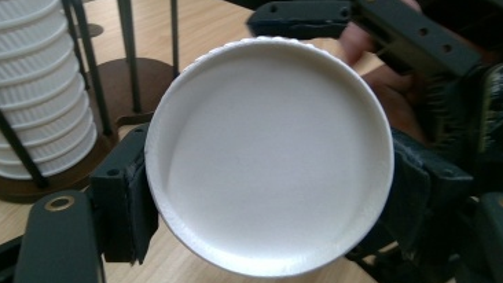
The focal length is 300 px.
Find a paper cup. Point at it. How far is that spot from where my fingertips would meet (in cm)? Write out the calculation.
Where the fingertips would meet: at (257, 157), depth ≈ 11.4 cm
Paper cup: at (270, 162), depth ≈ 8.2 cm
Forward = object depth − fingertip depth = 8.2 − 11.4 = -3.2 cm
Right of the fingertips ≈ 0.1 cm
Down from the fingertips ≈ -0.1 cm
Total distance = √(forward² + right² + down²) = √((-3.2)² + 0.1² + (-0.1)²) = 3.2 cm
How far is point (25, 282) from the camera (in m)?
0.048
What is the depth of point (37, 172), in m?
0.201
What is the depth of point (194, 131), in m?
0.082
